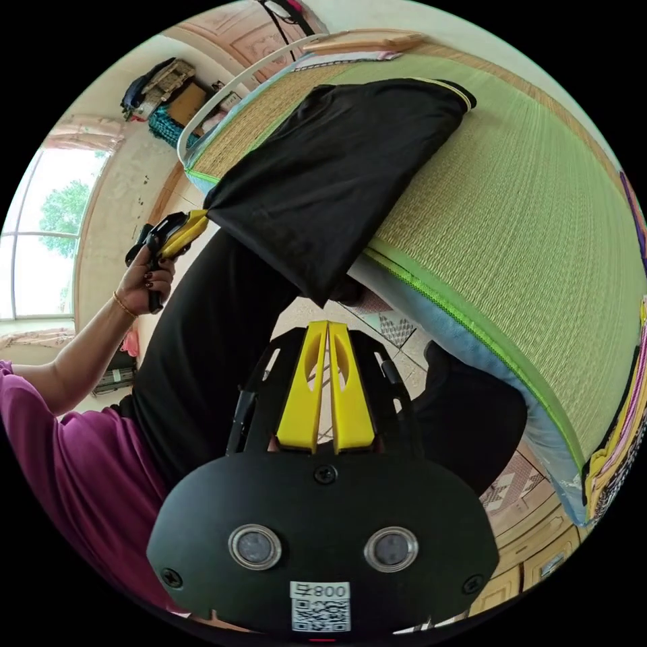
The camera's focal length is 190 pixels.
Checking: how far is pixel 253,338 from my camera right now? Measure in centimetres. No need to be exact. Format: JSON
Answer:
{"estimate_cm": 26}
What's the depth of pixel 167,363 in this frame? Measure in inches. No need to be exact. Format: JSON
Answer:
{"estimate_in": 8}
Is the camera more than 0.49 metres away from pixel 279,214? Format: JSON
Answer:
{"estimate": false}
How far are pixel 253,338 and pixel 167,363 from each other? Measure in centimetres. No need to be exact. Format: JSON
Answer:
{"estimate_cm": 13}
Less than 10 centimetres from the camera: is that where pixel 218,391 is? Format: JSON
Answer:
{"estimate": false}
